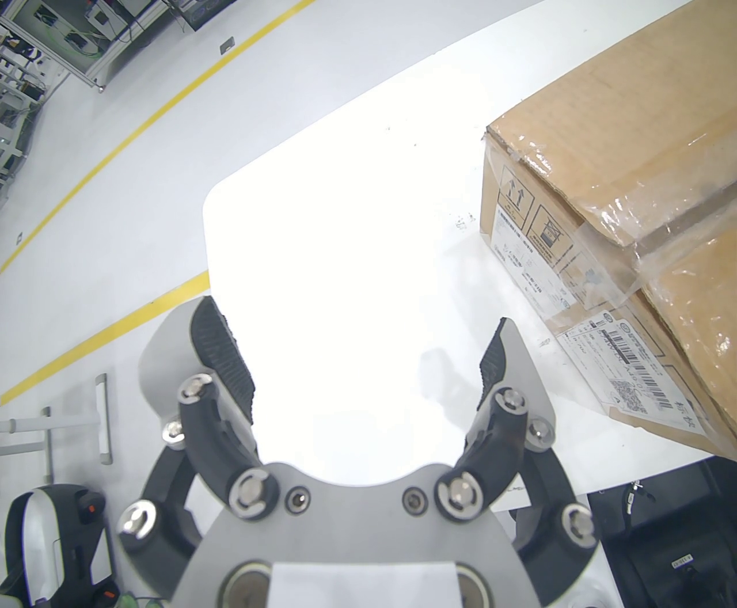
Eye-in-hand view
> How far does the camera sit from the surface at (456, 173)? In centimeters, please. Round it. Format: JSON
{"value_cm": 35}
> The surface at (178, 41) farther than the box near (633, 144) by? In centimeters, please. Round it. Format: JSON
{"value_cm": 184}
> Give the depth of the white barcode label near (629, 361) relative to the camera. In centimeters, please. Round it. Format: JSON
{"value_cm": 17}
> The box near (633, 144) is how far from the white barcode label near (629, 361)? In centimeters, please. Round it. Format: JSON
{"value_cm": 13}
